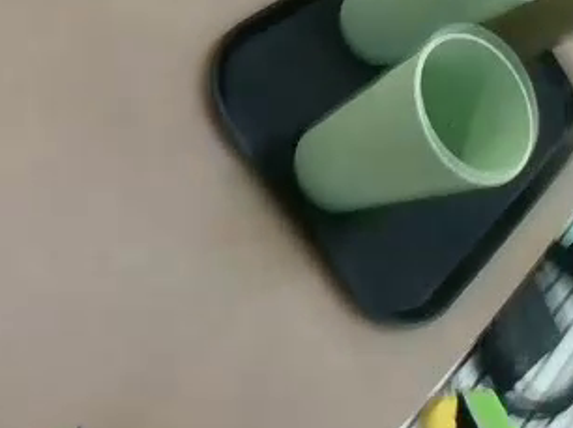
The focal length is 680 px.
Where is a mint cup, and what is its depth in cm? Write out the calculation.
Location: (470, 81)
Edges: (377, 80), (459, 189)
Span in pixels = √((459 − 377)² + (189 − 80)²) = 136 px
True span ≈ 7.8 cm
Distance from the camera = focal length × true span / span in pixels = 680 × 7.8 / 136 = 39.0 cm
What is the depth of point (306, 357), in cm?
45.2
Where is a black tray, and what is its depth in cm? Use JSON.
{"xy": [403, 260], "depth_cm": 49.8}
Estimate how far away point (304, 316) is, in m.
0.456
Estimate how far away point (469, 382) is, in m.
0.690
